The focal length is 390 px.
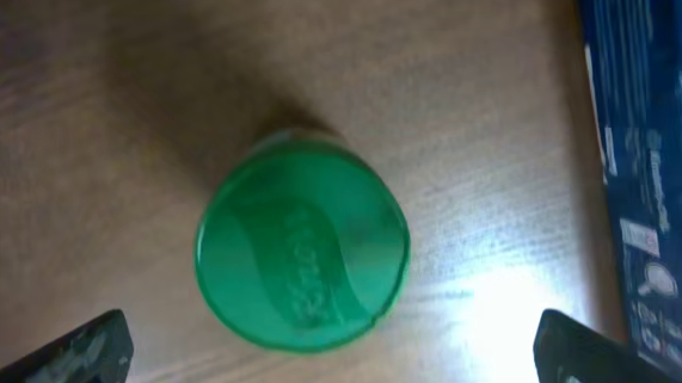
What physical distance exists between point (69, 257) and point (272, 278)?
0.458ft

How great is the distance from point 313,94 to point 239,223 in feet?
0.310

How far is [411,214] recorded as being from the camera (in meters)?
0.206

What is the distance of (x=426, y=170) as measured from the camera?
200 millimetres

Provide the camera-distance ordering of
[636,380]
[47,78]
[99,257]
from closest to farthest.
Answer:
[636,380] → [47,78] → [99,257]

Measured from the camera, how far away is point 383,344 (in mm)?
224

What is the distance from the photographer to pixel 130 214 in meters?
0.190

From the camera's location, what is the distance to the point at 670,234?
0.179 m

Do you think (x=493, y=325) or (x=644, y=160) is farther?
(x=493, y=325)

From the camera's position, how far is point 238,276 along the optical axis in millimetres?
114

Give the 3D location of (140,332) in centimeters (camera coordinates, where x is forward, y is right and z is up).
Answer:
(20.6, -10.8, -7.6)

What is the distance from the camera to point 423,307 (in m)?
0.221

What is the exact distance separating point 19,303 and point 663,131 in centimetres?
31.4

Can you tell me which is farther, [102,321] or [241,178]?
[241,178]

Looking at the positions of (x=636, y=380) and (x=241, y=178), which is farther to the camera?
(x=241, y=178)

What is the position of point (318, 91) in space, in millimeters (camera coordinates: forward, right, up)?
(185, -11, 48)

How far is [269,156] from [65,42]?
130 millimetres

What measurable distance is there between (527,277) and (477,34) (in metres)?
0.137

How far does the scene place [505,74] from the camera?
0.192 meters

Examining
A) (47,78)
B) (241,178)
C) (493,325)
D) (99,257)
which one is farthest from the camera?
(493,325)

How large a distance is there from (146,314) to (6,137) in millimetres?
107

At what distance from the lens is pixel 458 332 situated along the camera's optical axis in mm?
228

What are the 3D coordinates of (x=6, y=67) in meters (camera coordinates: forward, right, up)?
(0.168, -0.148, 0.055)
